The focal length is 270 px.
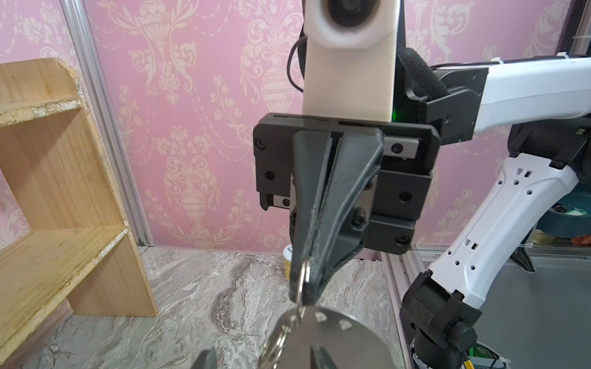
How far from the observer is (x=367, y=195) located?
0.503 feet

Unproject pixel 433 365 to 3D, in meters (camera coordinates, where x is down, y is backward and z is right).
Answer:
(0.261, -0.433, 0.208)

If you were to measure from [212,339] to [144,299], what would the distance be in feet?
0.555

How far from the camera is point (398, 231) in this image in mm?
166

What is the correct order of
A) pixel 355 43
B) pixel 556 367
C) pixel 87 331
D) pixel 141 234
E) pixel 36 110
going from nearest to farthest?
pixel 355 43 → pixel 36 110 → pixel 556 367 → pixel 87 331 → pixel 141 234

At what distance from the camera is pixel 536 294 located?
0.597 m

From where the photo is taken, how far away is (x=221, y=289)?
628 millimetres

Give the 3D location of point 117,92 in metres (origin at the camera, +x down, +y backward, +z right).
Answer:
(-0.228, -0.693, -0.474)

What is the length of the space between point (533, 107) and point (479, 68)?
97 mm

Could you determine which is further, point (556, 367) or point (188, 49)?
point (188, 49)

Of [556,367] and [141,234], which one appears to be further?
[141,234]

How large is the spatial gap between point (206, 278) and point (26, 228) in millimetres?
395

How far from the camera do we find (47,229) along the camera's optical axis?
0.469 meters

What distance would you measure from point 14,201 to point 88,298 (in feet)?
0.778

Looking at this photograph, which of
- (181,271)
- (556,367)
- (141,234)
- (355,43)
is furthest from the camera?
(141,234)

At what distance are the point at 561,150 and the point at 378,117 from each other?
1.067 ft

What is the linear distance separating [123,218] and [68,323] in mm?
303

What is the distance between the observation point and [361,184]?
129 millimetres

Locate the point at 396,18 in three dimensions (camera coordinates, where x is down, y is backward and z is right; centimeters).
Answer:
(-6.3, -12.3, 4.0)

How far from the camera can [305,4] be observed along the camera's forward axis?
0.118m

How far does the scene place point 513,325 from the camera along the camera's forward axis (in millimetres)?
531

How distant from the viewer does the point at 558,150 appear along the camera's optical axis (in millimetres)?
366

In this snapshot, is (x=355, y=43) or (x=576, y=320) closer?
(x=355, y=43)
